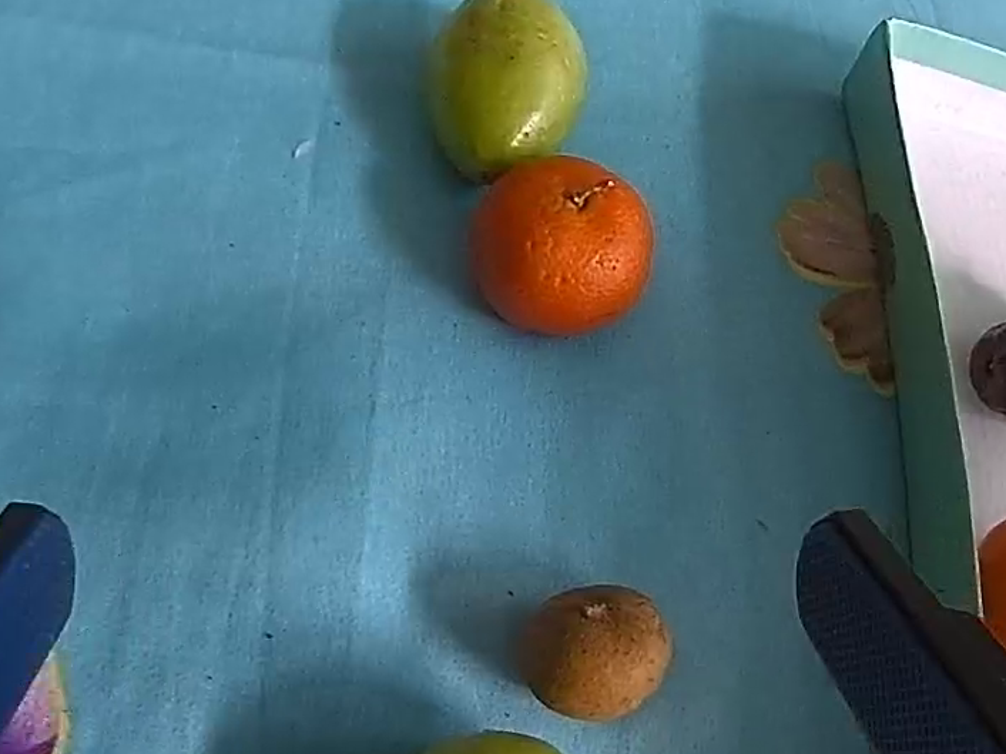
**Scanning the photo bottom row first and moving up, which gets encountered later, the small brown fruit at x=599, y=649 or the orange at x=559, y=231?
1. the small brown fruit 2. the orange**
2

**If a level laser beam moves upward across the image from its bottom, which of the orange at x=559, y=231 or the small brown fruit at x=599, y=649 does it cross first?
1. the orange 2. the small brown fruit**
2

